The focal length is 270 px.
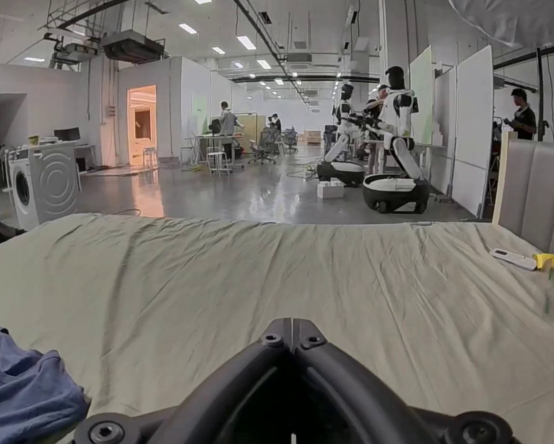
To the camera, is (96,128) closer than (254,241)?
No

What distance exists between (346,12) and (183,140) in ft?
18.462

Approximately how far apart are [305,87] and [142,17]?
492.3cm

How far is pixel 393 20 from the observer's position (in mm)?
4441

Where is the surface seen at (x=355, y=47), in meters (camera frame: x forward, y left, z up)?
(6.115, -2.088, 4.722)

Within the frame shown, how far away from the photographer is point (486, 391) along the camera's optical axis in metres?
0.256

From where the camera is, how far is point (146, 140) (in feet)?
22.770

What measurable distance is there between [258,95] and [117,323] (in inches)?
292.82

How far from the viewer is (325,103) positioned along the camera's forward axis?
6.765 metres

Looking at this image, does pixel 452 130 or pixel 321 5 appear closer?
pixel 452 130

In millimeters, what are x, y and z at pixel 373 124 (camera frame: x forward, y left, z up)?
(2434, -943, 954)

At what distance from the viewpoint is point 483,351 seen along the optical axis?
0.327m

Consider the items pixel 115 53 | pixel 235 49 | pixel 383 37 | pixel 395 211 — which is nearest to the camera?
pixel 395 211

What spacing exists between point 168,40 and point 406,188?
7369 millimetres

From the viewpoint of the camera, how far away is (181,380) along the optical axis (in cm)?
33.2

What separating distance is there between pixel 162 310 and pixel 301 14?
8203mm

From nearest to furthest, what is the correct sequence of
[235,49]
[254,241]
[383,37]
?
[254,241]
[383,37]
[235,49]

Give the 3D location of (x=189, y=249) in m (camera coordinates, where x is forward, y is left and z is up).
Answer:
(0.765, 0.256, -0.081)

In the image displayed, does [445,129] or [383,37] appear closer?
[445,129]

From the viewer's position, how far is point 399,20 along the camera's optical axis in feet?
14.501

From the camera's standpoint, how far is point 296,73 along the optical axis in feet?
22.601

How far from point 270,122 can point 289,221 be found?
475.5cm

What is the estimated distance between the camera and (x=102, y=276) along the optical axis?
1.927ft
